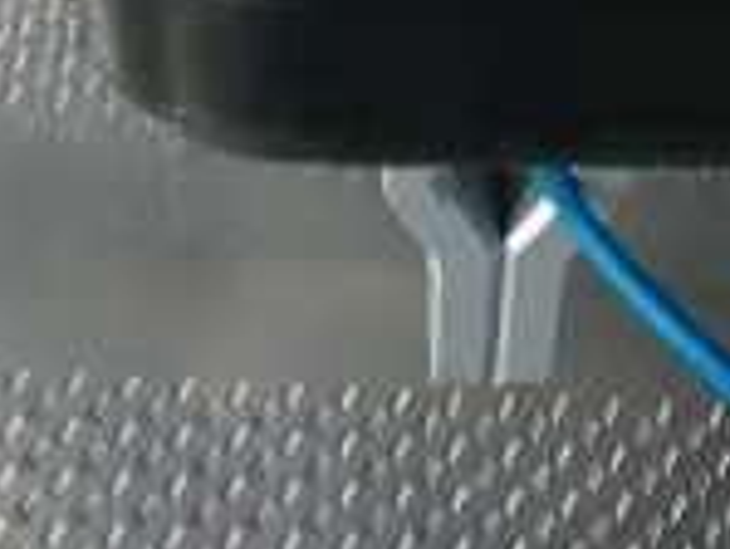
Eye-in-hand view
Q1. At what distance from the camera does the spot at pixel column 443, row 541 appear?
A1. 52.2 centimetres

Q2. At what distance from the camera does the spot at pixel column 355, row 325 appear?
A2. 57.1 centimetres

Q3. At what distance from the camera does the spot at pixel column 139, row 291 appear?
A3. 57.1 centimetres

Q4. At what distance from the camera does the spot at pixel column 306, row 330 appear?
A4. 56.8 centimetres

